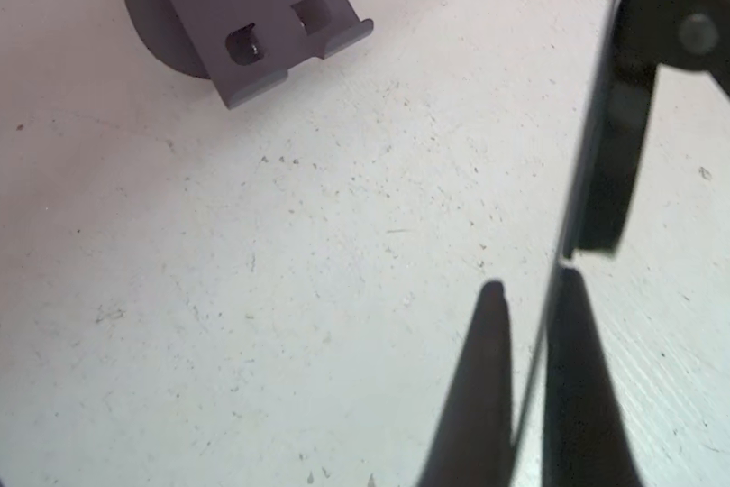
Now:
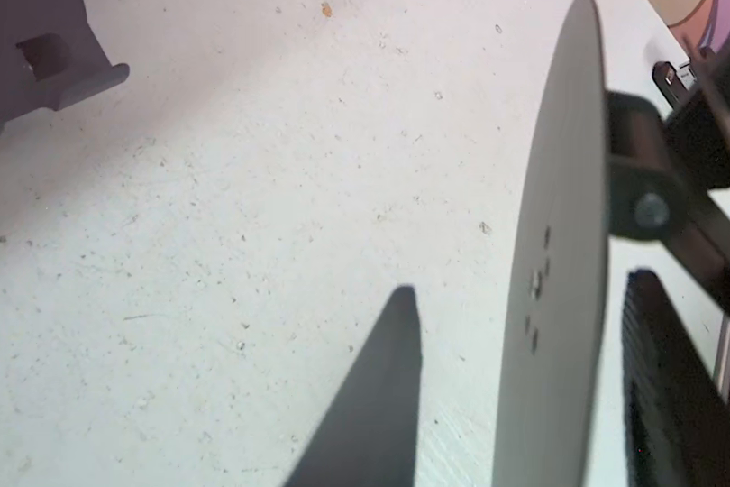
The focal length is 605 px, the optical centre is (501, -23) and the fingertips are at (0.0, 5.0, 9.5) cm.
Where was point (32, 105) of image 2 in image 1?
[306, 54]
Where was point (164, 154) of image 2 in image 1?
[406, 95]
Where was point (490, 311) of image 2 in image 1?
[714, 256]
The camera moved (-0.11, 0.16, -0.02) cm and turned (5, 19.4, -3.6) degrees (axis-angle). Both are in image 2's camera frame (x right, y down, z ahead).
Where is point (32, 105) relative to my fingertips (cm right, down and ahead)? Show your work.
Same point in image 1: (306, 54)
Lens distortion: small
Corrected for the turn = (306, 54) rotated by (-5, -19.4, 3.6) degrees = (27, 107)
Shift in x = 27 - 32 = -5 px, too small to triangulate
Depth ≈ 19.8 cm
Right of the camera ≈ -15.4 cm
Down from the camera ≈ 3.9 cm
From the fingertips = (right, down, depth) - fingertips = (-15.4, 3.9, 19.8) - (0.0, 5.0, 9.5) = (-15.4, -1.1, 10.3) cm
Between the fingers? no
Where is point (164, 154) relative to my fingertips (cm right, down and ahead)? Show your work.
Same point in image 1: (406, 95)
Lens distortion: small
Corrected for the turn = (406, 95) rotated by (-5, -19.4, 3.6) degrees = (159, 156)
Shift in x = 159 - 164 = -5 px, too small to triangulate
Depth ≈ 23.2 cm
Right of the camera ≈ -13.0 cm
Down from the camera ≈ 6.4 cm
From the fingertips = (right, down, depth) - fingertips = (-13.0, 6.4, 23.2) - (0.0, 5.0, 9.5) = (-13.0, 1.4, 13.7) cm
Between the fingers? no
